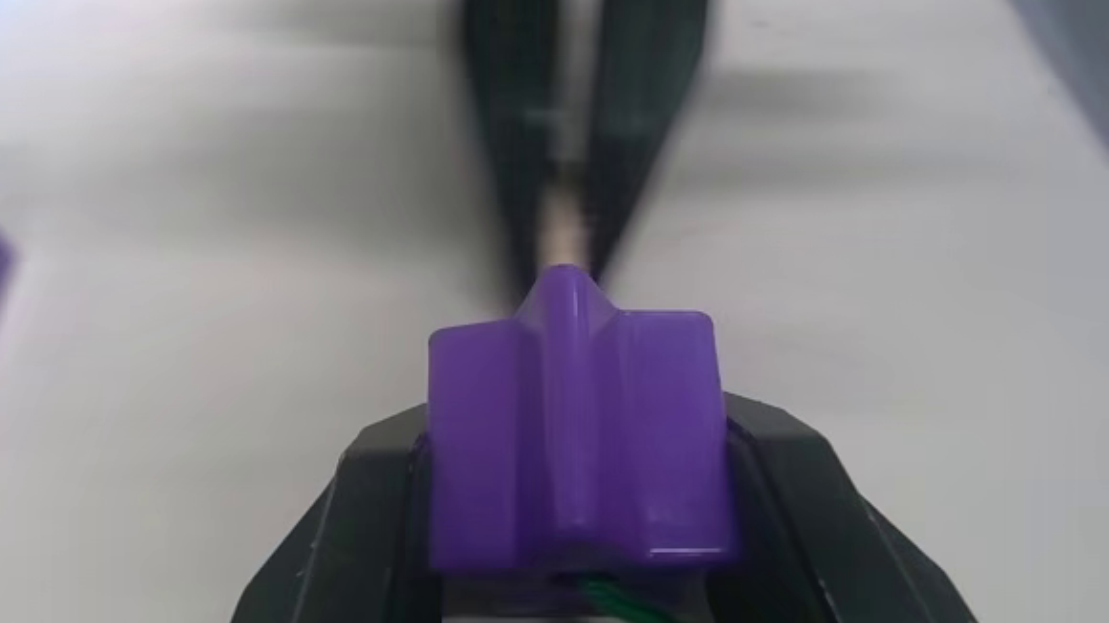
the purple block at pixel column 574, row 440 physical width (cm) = 3
